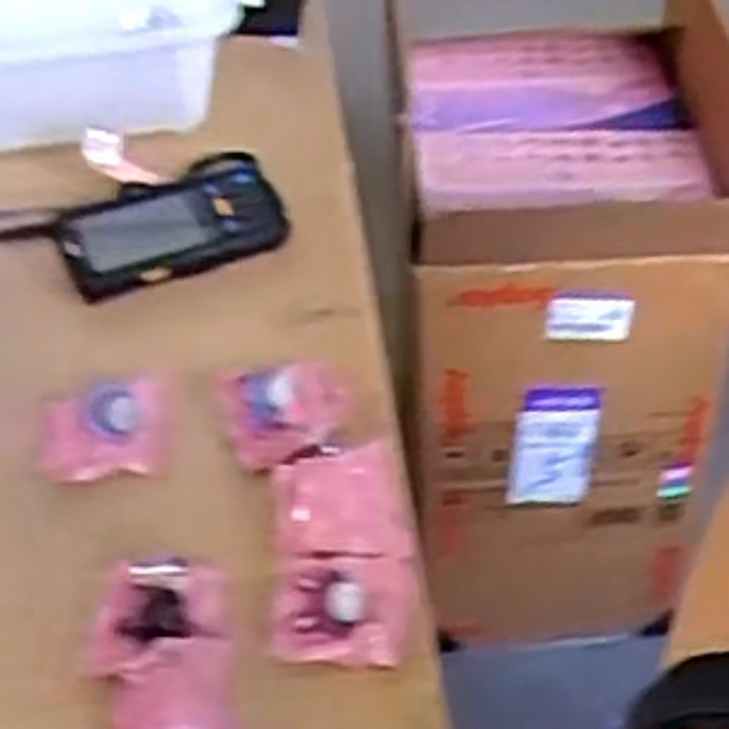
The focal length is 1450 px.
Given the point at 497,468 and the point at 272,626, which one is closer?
the point at 272,626

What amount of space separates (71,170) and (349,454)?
389 millimetres

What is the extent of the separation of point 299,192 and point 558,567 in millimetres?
623

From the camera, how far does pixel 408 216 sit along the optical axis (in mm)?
1255

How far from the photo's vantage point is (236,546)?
0.845 metres

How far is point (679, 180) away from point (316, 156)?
0.437 metres

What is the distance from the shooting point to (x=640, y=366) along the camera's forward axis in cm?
137.8

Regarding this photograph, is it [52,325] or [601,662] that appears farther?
[601,662]

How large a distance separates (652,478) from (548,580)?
0.171 m

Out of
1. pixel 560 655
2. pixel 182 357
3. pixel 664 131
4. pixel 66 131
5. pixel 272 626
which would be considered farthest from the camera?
pixel 560 655

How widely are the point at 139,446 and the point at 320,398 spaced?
112 millimetres

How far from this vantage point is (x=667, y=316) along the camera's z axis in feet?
4.386

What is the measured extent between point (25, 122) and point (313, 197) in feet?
0.722

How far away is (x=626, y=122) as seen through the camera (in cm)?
146.3

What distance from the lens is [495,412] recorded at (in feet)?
4.589

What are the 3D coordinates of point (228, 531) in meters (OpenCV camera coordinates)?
(-0.078, 0.098, 0.851)

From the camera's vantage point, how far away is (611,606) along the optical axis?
1598 millimetres

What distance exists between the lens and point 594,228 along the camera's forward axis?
124.1 cm

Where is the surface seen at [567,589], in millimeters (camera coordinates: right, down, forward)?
(223, 247, 1564)

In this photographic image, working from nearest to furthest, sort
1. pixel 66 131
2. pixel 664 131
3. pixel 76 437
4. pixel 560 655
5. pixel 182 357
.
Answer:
pixel 76 437 < pixel 182 357 < pixel 66 131 < pixel 664 131 < pixel 560 655

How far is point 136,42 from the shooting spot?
3.450 feet

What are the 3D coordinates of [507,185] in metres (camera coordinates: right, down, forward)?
(0.137, -0.170, 1.384)

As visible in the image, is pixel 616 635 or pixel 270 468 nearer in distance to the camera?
pixel 270 468
